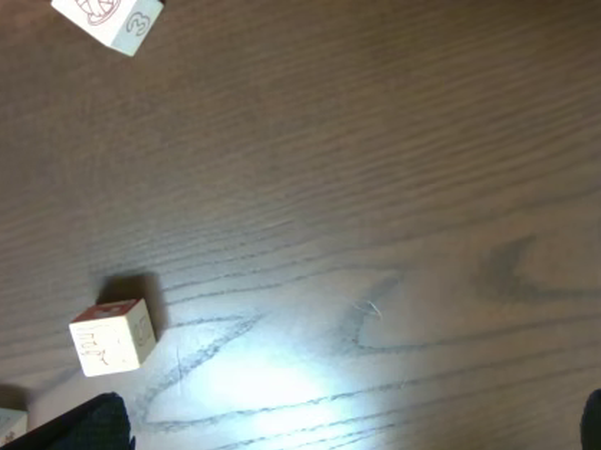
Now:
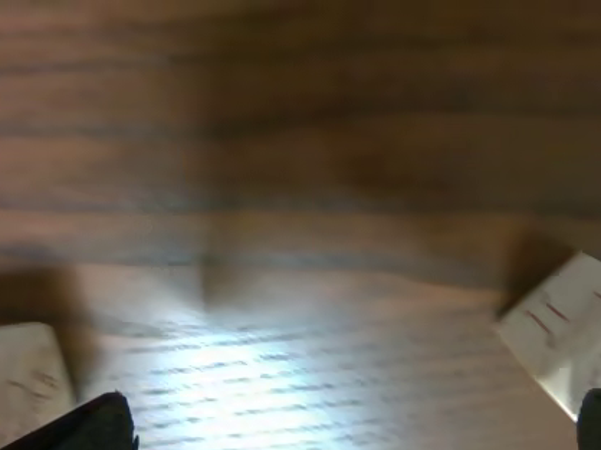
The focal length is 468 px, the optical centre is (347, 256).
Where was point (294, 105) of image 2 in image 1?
out of view
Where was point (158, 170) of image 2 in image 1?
out of view
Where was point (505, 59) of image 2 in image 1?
out of view
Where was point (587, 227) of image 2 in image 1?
out of view
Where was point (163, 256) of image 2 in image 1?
out of view
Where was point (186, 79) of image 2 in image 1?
out of view
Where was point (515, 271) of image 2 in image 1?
out of view
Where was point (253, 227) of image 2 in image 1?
out of view
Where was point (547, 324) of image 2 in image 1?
out of view
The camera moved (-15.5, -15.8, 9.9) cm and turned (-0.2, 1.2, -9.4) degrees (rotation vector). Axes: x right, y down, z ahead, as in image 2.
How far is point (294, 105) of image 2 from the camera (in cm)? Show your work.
Match in image 1: out of view, so can't triangulate
Depth ≈ 11.3 cm
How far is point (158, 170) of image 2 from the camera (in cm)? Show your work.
Match in image 1: out of view, so can't triangulate
Depth ≈ 11.6 cm
